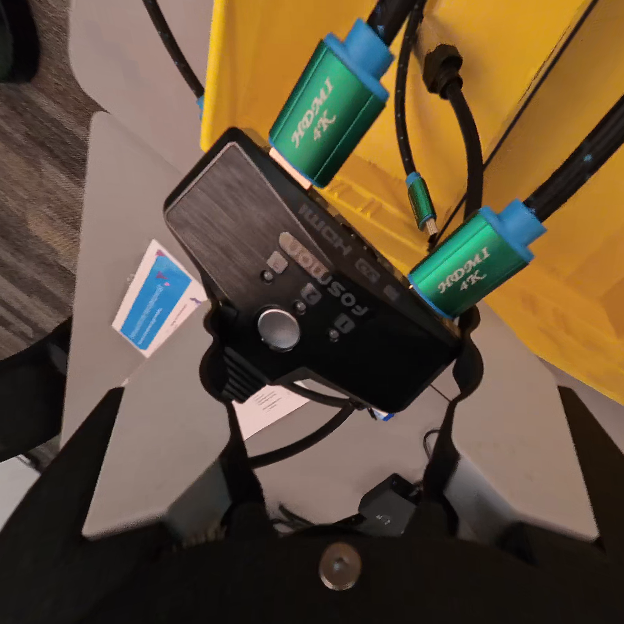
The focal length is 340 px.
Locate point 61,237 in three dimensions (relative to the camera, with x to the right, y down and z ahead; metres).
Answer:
(-1.110, -0.320, 1.660)

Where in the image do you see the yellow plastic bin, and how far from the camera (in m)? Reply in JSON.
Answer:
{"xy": [551, 55], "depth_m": 0.184}

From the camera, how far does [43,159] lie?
1.452m

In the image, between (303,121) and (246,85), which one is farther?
(246,85)

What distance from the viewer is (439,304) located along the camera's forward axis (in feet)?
0.325

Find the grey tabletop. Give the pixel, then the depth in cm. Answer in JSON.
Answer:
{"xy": [147, 406], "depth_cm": 8.3}

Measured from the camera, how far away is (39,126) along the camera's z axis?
137.4 centimetres

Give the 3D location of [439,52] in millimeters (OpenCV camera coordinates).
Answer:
(72, -142, 191)

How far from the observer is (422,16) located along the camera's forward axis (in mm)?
208

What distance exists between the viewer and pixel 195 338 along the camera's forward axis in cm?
10.6

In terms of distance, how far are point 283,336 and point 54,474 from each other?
2.44 inches

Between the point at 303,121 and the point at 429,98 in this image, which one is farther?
the point at 429,98

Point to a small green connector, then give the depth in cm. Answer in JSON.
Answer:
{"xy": [420, 204], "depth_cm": 20.8}

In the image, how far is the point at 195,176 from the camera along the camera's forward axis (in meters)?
0.098

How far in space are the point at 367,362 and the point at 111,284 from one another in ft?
1.678

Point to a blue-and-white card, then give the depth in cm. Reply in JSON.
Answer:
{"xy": [154, 301], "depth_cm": 49.4}

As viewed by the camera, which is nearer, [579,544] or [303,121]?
[579,544]

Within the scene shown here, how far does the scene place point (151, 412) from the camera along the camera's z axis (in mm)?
81

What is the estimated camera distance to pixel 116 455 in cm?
7.2

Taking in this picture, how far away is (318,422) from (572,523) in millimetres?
444

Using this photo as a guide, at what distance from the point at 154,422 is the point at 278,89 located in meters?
0.221
